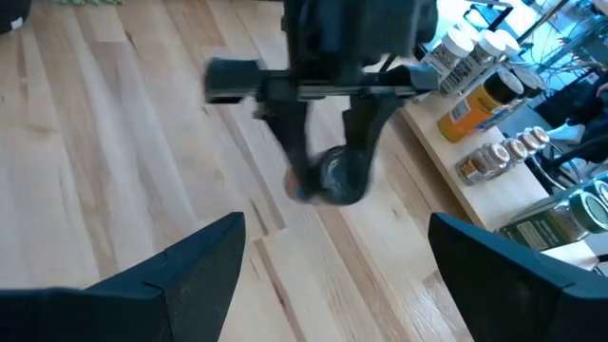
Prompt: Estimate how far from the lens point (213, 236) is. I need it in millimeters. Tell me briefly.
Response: The depth of point (213, 236) is 84 millimeters.

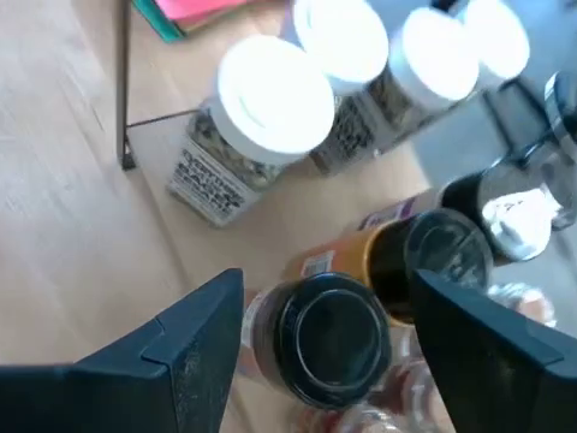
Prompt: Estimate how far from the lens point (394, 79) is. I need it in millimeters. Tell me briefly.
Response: The depth of point (394, 79) is 179 millimeters.

